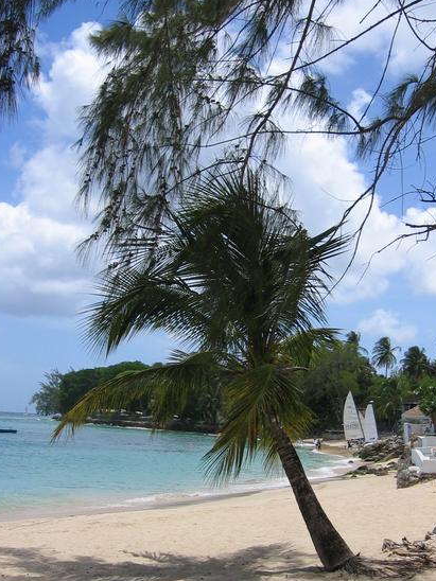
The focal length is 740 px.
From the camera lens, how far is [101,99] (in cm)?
528

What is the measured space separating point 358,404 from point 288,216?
6836 centimetres

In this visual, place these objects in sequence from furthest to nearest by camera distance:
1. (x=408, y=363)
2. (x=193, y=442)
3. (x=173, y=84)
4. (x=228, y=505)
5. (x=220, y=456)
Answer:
(x=408, y=363) → (x=193, y=442) → (x=228, y=505) → (x=220, y=456) → (x=173, y=84)

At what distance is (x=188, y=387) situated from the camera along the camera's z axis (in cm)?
790

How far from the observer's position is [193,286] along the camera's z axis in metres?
7.35

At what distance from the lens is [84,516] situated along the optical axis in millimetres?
16017

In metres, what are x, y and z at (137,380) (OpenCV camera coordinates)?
(-0.87, 0.96, 7.92)

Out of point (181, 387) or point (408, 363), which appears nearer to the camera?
point (181, 387)

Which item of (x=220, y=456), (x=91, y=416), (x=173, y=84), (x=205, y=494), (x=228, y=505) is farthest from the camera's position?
(x=205, y=494)

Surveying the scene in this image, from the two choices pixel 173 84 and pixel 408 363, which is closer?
pixel 173 84

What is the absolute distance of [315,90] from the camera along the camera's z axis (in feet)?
17.4

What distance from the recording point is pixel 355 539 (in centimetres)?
1001

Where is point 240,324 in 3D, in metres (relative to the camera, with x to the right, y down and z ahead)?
(0.22, 0.35, 7.39)

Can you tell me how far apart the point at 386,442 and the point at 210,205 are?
39.0 metres

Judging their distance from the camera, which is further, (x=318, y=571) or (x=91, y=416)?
(x=91, y=416)

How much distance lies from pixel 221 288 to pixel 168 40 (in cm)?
212

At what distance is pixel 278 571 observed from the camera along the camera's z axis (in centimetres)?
780

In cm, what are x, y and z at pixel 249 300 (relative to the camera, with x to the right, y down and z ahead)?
(32, 10, 734)

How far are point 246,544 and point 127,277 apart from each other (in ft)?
17.0

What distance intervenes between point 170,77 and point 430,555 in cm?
557

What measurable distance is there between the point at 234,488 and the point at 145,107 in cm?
2180

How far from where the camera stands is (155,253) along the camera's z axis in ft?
19.2

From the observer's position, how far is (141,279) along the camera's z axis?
7.02 metres
